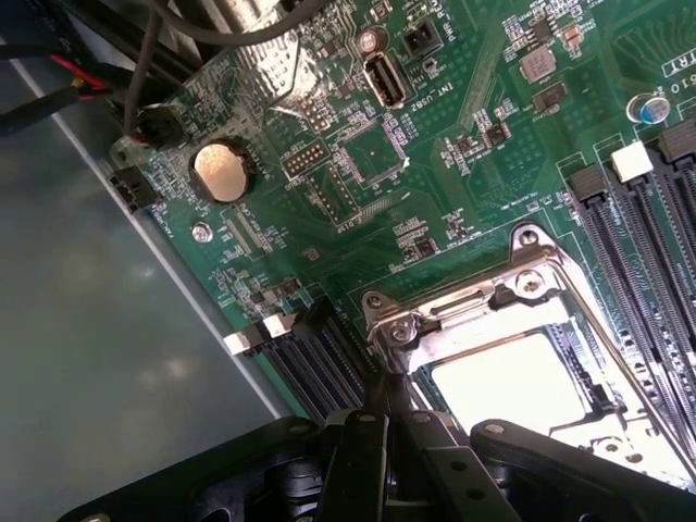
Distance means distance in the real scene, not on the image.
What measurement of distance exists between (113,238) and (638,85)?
0.547 feet

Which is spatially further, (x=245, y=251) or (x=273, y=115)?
(x=245, y=251)

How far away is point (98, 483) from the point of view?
11.6 cm

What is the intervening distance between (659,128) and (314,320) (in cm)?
11.4

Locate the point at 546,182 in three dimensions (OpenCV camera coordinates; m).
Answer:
(0.057, -0.024, 0.123)

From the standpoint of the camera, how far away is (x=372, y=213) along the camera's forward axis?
141 millimetres

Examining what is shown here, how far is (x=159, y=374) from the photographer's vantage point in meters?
0.145

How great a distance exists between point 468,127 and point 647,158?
45 mm

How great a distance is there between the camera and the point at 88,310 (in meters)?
0.133

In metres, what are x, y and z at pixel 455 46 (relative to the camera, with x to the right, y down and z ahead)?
(0.029, -0.059, 0.114)

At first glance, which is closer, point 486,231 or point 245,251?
point 486,231

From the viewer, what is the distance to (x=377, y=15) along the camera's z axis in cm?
11.6

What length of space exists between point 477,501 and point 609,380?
3.67 inches

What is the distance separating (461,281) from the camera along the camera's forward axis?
0.142 meters

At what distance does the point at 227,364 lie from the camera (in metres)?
0.172

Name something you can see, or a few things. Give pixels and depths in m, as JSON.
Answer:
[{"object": "cpu cover", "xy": [532, 285], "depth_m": 0.131}]

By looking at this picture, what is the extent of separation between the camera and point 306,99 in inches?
5.16

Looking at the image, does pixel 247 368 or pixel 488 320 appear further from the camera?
pixel 247 368
